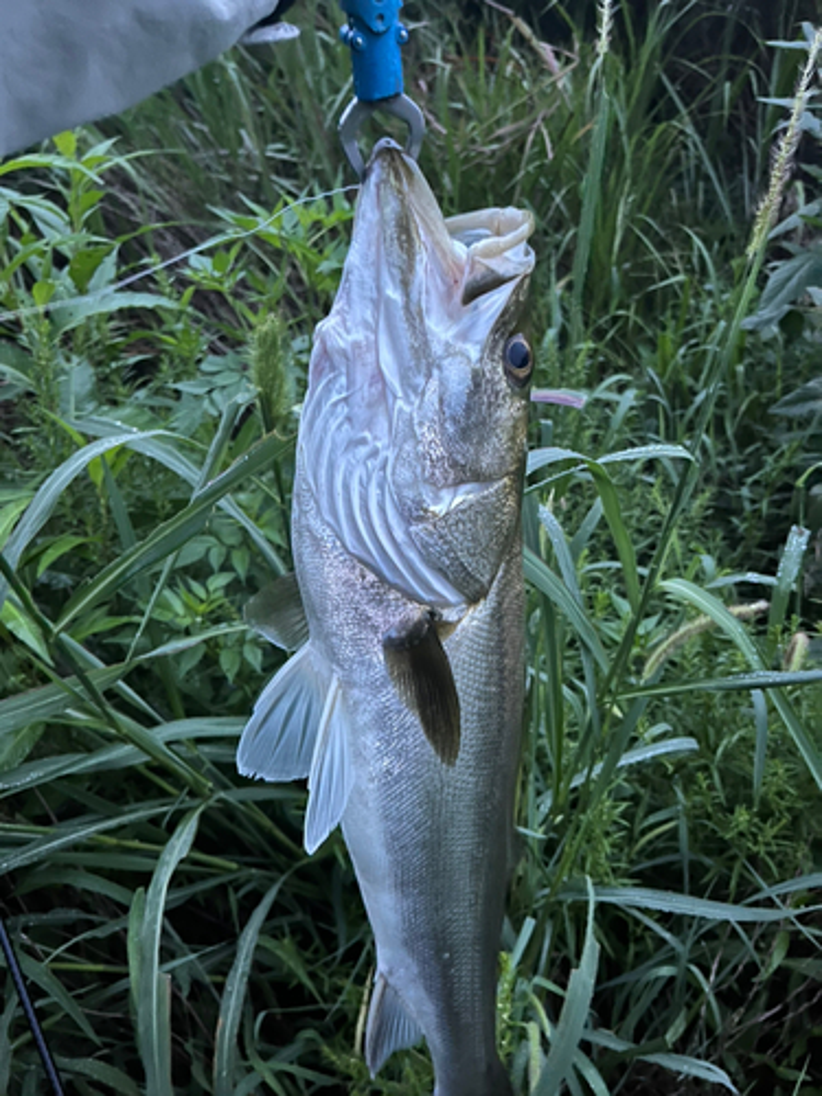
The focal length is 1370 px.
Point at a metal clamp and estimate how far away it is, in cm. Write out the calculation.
Pixel: (367, 112)
Endpoints: (340, 137), (421, 115)
Size in pixels = √((421 − 340)² + (137 − 115)²) = 84 px
True size ≈ 3.2 cm
Distance = focal length × true size / size in pixels = 1370 × 3.2 / 84 = 52.2 cm
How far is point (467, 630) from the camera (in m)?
0.59
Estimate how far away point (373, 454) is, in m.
0.57
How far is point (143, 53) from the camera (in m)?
0.50
